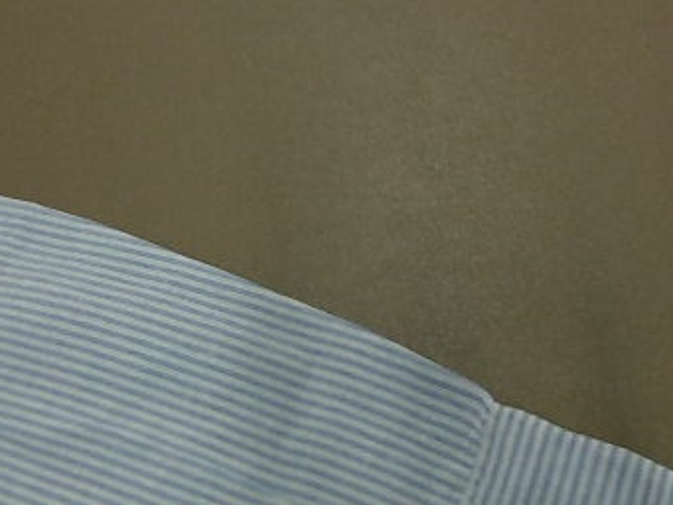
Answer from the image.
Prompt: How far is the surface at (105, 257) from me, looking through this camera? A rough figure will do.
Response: 216 mm

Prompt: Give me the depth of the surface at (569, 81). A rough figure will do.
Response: 222 mm

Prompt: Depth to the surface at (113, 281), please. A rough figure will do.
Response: 212 mm

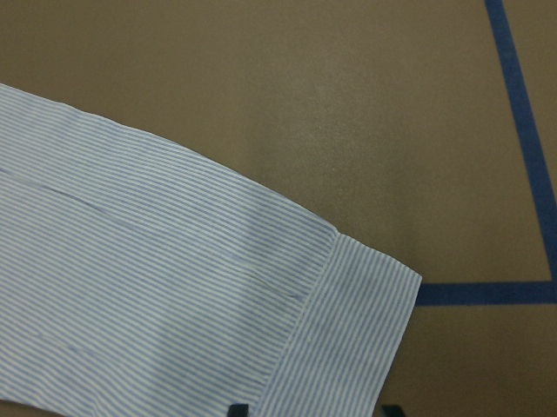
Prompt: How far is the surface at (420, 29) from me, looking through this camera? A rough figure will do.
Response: 237 mm

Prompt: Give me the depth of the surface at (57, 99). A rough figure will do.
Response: 251 mm

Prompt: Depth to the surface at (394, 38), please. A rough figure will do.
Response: 237 mm

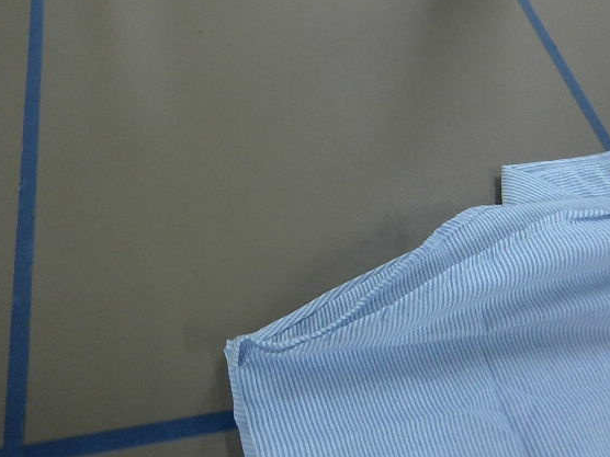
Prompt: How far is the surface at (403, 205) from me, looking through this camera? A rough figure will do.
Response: 329 mm

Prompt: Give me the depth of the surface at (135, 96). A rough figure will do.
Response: 348 mm

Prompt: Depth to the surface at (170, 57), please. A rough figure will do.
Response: 368 mm

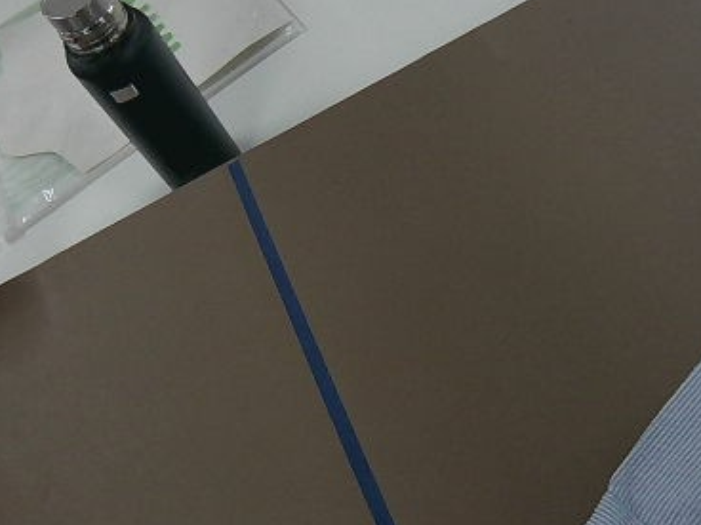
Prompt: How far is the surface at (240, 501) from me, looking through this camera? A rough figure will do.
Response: 532 mm

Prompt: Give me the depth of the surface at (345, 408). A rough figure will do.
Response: 542 mm

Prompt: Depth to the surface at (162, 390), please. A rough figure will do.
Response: 588 mm

